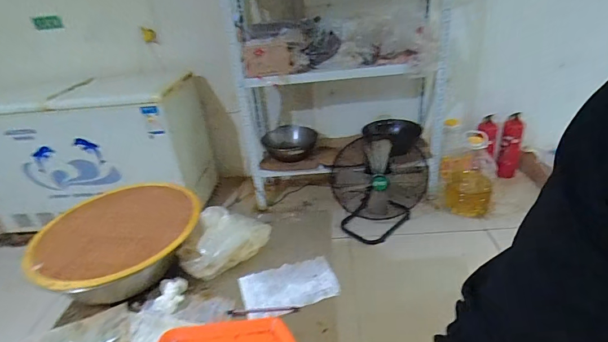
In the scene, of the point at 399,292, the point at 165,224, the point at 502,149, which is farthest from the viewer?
the point at 502,149

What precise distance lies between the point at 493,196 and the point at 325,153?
1.077m

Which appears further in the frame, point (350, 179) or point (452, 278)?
point (350, 179)

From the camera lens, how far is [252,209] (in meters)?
2.689

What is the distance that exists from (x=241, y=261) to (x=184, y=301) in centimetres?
15.2

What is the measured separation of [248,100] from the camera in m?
2.346

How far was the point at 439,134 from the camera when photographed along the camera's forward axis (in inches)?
91.69

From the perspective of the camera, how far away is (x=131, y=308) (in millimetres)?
777

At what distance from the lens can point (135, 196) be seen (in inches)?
38.20

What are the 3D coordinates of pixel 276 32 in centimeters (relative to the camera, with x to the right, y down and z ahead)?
(-15.5, -78.3, 201.9)

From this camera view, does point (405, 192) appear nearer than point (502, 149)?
Yes

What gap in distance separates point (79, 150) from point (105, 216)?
1.412 metres

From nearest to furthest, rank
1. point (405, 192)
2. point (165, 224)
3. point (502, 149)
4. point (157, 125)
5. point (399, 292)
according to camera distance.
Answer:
point (165, 224), point (399, 292), point (157, 125), point (405, 192), point (502, 149)

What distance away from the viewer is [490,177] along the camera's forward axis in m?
2.234

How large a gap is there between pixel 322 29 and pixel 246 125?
79.2 cm

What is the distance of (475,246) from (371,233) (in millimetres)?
574

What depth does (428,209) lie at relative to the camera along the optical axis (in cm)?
226.3

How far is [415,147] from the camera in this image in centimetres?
232.6

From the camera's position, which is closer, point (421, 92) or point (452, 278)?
point (452, 278)

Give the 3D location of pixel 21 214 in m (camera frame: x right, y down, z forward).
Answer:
(-1.847, 0.282, 2.332)

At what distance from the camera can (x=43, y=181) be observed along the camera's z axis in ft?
7.071

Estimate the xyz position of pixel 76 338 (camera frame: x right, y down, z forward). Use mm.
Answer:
(-466, 342, 731)

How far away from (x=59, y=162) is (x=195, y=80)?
93.8 cm
